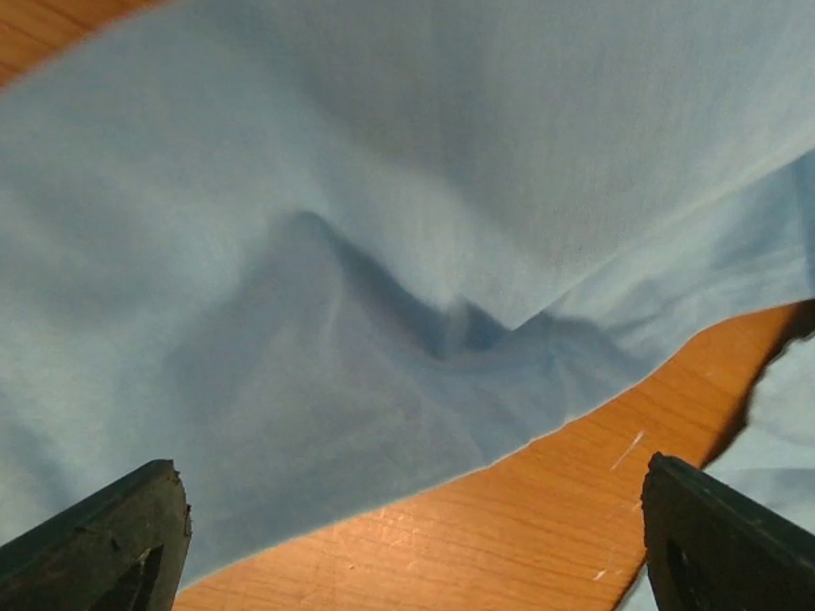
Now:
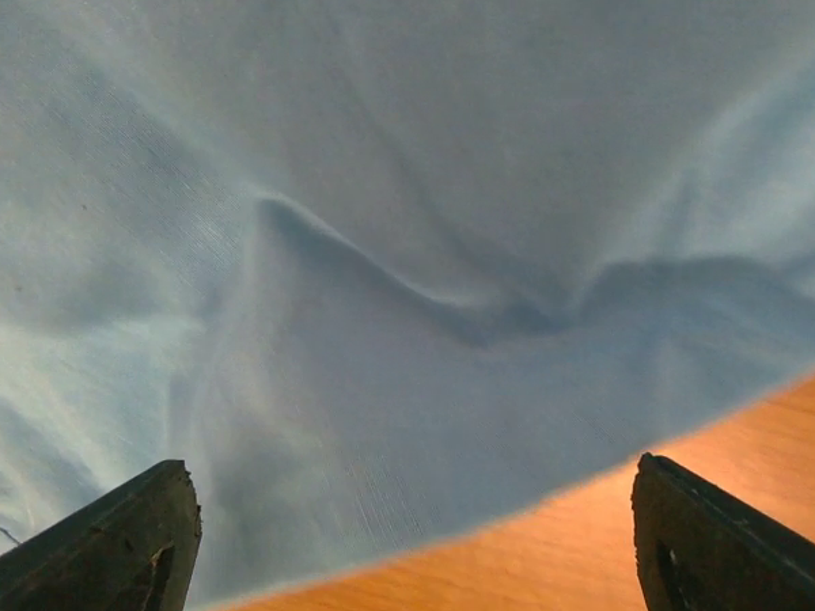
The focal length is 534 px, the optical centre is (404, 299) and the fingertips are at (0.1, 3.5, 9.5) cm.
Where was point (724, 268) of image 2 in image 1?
[578, 326]
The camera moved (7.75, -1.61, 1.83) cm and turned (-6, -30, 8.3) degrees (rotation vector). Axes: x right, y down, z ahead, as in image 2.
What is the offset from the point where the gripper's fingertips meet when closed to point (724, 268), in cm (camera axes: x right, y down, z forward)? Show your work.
Same point in image 1: (578, 326)
Lens distortion: small
Without the rotation = (578, 326) rotated by (6, 30, -8.3) degrees = (997, 205)
Disparity in x = 997 - 724 = 273 px
Pixels from centre = 997 - 404 = 593 px
Depth = (focal length * move right - pixels from centre * move ahead) / disparity = (534 * 7.75 - 593 * 1.83) / 273 = (4138.5 - 1085.19) / 273 = 3053.31 / 273 = 11.2 cm
Right of the camera = (x - centre x) * depth / focal length = (724 - 404) * 11.2 / 534 = 6.7 cm
Down from the camera = (y - centre y) * depth / focal length = (268 - 299) * 11.2 / 534 = -0.7 cm
Offset = (right, down, depth) - fingertips = (6.7, -0.7, 11.2) - (0.1, 3.5, 9.5) = (6.6, -4.2, 1.7) cm
Would closing now pinch that exact spot? no
